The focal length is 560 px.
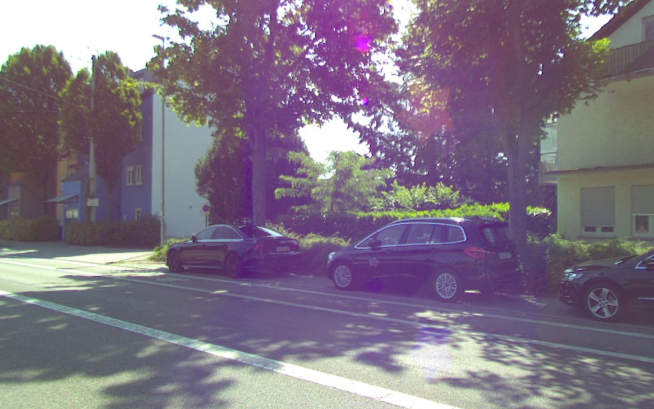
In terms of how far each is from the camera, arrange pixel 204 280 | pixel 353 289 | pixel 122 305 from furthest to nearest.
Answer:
pixel 204 280 → pixel 353 289 → pixel 122 305

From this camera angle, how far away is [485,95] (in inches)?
482

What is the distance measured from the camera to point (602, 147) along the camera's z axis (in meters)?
18.8

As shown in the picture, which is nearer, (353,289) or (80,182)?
(353,289)

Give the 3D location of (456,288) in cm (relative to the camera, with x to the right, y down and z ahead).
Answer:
(248, 155, 1049)

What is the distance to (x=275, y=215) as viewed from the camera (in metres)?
25.6

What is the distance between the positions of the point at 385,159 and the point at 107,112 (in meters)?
16.2

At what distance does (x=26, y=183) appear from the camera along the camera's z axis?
45.1 metres

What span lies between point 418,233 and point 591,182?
10.7 meters

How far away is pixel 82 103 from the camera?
33.7 meters

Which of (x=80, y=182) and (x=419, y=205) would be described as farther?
(x=80, y=182)

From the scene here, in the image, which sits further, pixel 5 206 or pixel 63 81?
pixel 5 206

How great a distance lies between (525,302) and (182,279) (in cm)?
910

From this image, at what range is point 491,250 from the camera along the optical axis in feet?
34.0

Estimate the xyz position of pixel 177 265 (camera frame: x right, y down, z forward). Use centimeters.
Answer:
(-451, 180, 1737)

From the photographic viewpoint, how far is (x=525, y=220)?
12765 mm

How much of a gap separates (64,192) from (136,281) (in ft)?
88.9

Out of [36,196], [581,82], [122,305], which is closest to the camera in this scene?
[122,305]

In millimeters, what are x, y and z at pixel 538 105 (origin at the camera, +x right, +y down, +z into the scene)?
(4669, -2131, 12061)

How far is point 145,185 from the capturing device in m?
35.9

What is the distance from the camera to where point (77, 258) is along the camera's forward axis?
84.6ft

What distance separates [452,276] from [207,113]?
1528 centimetres

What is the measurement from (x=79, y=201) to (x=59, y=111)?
23.2ft
